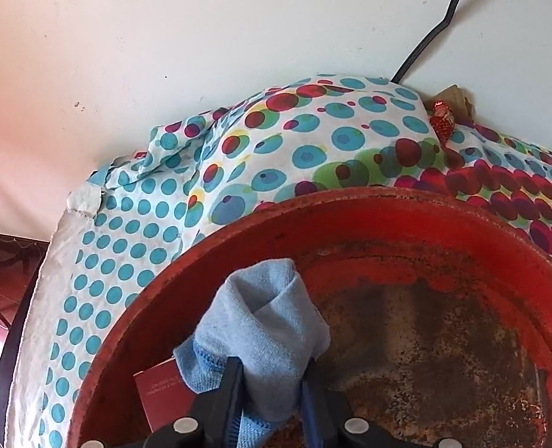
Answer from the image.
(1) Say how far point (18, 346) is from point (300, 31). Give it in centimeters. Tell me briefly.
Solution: Point (18, 346) and point (300, 31) are 52.8 cm apart.
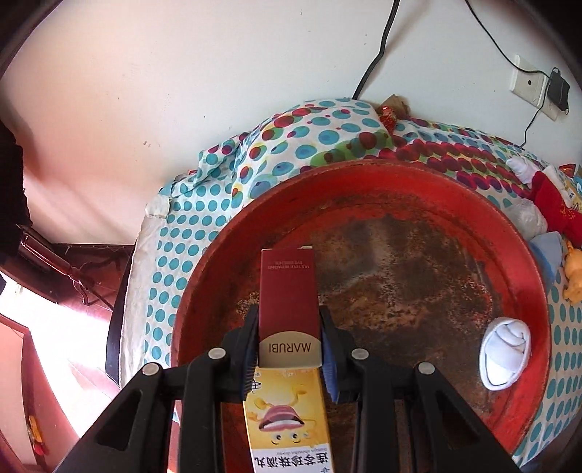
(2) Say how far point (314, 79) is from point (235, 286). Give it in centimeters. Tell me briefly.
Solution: Point (314, 79) and point (235, 286) are 31.4 cm apart.
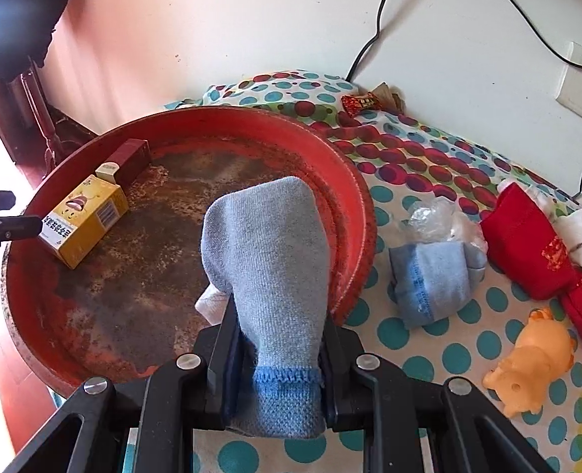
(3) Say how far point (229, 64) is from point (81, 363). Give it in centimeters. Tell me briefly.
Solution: Point (229, 64) and point (81, 363) are 57.3 cm apart.
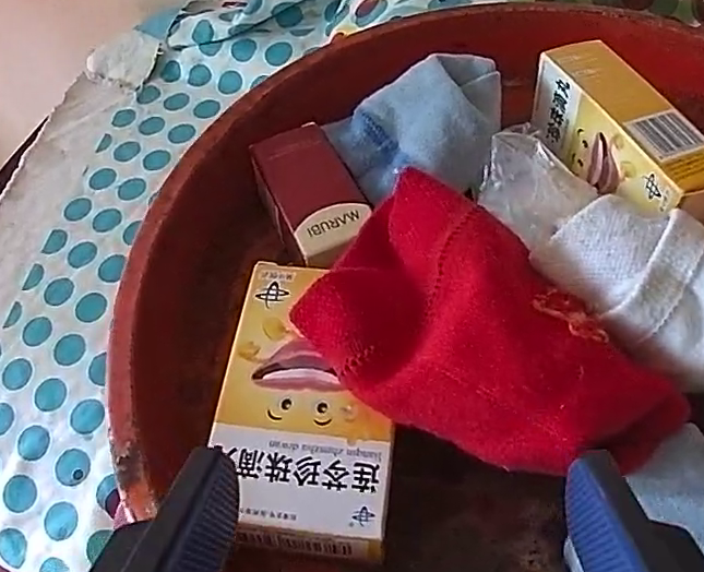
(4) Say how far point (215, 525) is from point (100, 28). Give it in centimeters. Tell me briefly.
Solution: Point (215, 525) and point (100, 28) are 72.5 cm apart.
